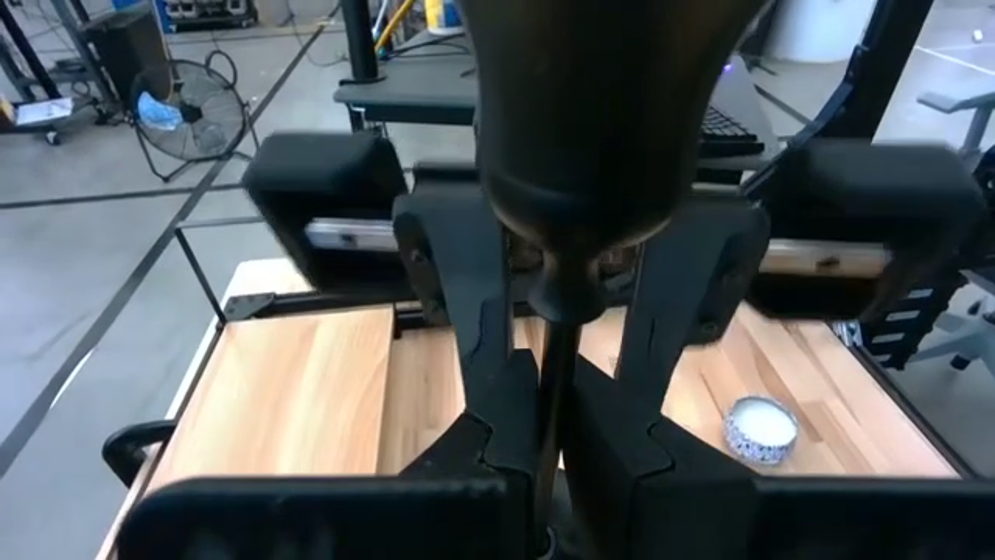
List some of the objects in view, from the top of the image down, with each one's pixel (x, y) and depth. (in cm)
black floor fan: [185, 109], 280.3 cm
black keyboard: [722, 136], 79.7 cm
wooden board: [321, 394], 50.2 cm
blue and white bowl: [762, 431], 46.3 cm

